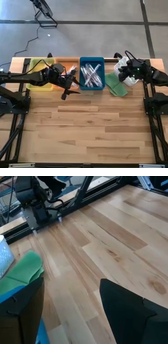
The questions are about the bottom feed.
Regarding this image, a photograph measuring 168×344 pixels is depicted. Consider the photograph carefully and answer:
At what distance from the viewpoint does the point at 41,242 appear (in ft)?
1.636

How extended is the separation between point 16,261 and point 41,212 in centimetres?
20.0

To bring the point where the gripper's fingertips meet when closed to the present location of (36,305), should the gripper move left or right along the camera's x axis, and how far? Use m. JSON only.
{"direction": "left", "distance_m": 0.018}

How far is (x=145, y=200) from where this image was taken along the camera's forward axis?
1.732ft

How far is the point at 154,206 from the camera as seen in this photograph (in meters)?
0.496

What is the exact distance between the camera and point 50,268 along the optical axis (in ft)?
1.325

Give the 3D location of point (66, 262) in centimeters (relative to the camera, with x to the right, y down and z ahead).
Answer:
(-5.0, 0.6, 40.8)

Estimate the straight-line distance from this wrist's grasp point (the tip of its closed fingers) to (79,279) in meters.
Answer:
0.252

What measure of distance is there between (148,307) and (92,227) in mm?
437

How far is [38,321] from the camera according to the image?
0.086 meters

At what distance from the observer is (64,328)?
0.938 feet

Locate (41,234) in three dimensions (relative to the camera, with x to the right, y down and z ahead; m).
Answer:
(-0.153, -0.092, 0.533)

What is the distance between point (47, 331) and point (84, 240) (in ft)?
0.880

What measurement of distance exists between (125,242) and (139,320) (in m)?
0.363

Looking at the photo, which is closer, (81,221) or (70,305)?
(70,305)

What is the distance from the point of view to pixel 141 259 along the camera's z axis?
36.4 centimetres

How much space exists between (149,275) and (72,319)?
178 mm

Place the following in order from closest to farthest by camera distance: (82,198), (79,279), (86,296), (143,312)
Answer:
1. (143,312)
2. (86,296)
3. (79,279)
4. (82,198)

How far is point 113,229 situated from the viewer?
0.462 metres

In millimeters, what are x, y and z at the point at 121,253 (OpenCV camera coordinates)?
(91, -15, 389)

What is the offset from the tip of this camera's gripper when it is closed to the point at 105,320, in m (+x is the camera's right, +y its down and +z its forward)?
(0.047, 0.090, 0.175)

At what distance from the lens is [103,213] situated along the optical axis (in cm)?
53.5

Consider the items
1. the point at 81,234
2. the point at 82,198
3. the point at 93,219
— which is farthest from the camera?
the point at 82,198

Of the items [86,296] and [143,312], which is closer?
[143,312]

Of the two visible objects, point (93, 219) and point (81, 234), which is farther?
point (93, 219)

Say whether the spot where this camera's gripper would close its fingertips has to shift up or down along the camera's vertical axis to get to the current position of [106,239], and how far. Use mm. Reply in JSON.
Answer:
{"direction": "up", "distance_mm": 78}

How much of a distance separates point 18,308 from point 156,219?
46.4 centimetres
